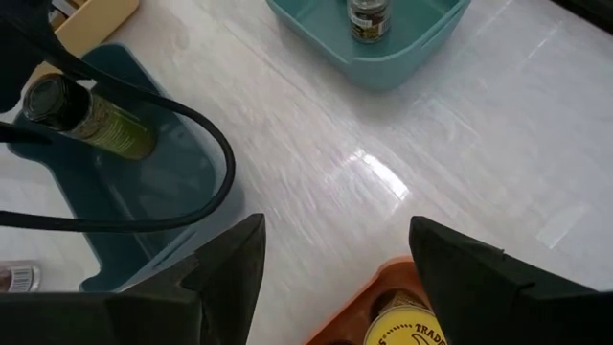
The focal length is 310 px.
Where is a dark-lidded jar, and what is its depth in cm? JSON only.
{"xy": [62, 106], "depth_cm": 24.5}
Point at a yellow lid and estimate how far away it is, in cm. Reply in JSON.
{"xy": [405, 326], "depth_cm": 15.9}
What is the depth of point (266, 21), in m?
0.356
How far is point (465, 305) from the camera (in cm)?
7.6
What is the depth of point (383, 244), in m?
0.275
